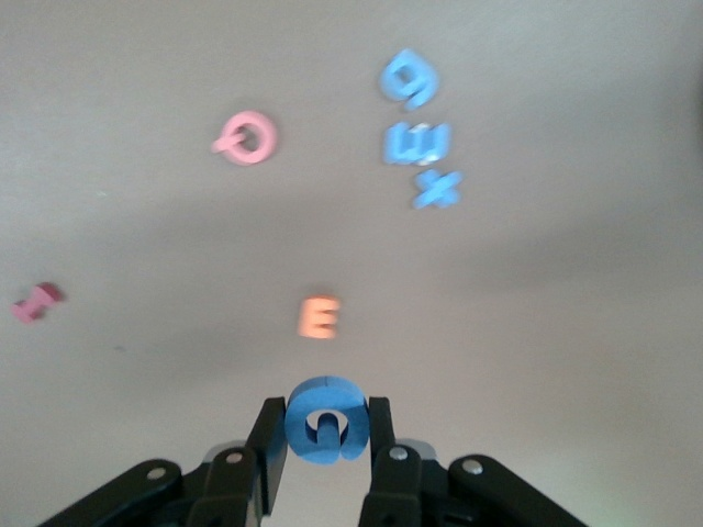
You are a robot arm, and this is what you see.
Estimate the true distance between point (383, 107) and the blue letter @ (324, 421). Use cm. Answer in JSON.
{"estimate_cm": 20.8}
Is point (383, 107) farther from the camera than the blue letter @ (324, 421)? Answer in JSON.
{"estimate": true}
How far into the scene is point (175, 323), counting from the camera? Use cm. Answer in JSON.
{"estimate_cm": 32.2}
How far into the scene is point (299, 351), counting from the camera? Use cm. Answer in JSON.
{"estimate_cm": 33.1}
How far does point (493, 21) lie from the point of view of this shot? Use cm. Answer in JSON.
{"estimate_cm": 26.7}
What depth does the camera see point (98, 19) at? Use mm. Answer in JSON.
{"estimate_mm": 261}
